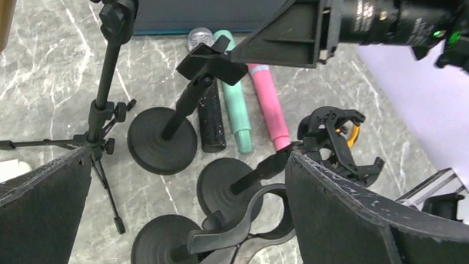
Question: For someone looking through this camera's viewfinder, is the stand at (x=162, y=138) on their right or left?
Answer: left

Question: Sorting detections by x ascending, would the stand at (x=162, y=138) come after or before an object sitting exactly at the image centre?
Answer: before

